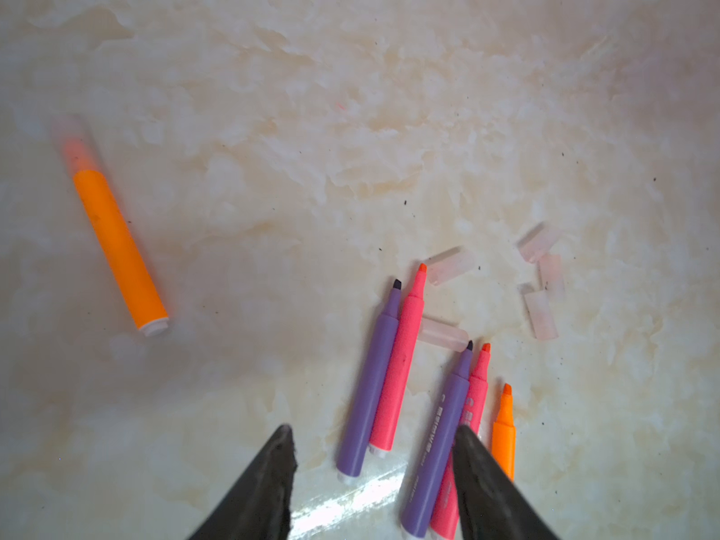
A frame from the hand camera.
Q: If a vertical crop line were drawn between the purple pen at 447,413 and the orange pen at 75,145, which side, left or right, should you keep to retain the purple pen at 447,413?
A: right
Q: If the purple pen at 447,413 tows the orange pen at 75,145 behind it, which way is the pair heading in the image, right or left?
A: right
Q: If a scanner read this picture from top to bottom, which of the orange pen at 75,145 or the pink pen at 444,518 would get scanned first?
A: the orange pen
